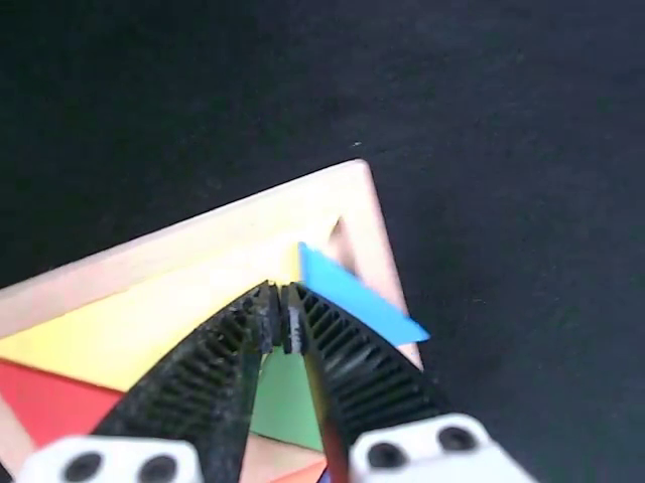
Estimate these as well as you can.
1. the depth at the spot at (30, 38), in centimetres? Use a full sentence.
By my estimate, the spot at (30, 38) is 11.2 cm from the camera.
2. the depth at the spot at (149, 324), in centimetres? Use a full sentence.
By my estimate, the spot at (149, 324) is 13.2 cm from the camera.
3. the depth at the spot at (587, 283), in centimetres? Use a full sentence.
By my estimate, the spot at (587, 283) is 17.2 cm from the camera.
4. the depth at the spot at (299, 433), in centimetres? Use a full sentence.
By my estimate, the spot at (299, 433) is 14.7 cm from the camera.
